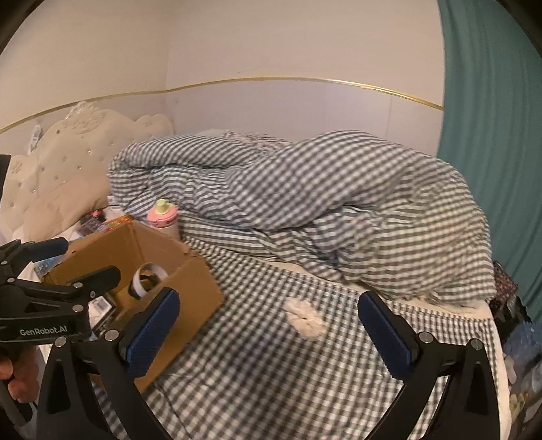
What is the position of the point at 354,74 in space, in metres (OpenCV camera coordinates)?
(0.475, -0.840, 0.963)

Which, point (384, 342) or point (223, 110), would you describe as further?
point (223, 110)

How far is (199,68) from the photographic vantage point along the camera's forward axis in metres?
1.308

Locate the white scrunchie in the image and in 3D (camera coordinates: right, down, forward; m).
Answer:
(304, 316), at (0.063, 0.182, 0.374)

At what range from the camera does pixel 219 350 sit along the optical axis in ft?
1.056

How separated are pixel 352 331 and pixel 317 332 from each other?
0.253ft

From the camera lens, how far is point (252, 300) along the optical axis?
0.443m

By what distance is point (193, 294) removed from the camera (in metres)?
0.313

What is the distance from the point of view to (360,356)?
1.023 ft

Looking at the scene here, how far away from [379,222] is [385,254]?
68mm

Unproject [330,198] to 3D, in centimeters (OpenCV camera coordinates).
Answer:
(12.3, -4.4, 43.7)

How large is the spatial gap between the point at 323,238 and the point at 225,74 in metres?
1.411

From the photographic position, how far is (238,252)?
58.4cm

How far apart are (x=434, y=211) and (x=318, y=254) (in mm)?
314

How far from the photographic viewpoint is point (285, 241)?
54.5cm

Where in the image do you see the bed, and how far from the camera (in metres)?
(270, 360), 0.315 metres

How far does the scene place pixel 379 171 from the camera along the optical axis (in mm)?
407

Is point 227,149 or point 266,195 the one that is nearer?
point 266,195

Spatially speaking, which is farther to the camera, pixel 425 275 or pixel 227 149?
pixel 227 149
